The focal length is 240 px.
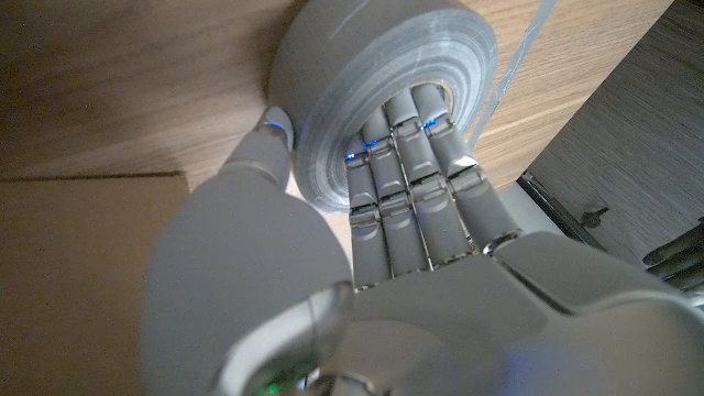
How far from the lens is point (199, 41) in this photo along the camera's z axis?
11.9cm

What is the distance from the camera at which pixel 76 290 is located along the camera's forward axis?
10.8 centimetres

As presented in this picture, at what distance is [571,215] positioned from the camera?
60.81 inches

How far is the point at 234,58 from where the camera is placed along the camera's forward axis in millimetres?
131

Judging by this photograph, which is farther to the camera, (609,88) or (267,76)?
(609,88)

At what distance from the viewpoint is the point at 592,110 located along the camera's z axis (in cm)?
127.5

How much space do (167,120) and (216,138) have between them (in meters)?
0.026

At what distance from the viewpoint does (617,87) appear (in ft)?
3.808

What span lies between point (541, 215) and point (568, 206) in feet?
0.522

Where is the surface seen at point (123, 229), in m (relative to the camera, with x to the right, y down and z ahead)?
(-0.123, 0.009, 0.131)

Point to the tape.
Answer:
[374, 89]

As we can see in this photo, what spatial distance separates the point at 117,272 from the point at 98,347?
3.2 cm

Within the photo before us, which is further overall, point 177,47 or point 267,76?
point 267,76

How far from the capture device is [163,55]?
0.386ft

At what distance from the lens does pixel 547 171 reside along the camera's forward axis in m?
1.586

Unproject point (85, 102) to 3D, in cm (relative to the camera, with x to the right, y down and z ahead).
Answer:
(-13.0, -4.8, 11.8)

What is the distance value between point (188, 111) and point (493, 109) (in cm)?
28.9

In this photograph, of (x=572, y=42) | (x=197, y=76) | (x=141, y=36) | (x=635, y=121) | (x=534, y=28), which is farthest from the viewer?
(x=635, y=121)
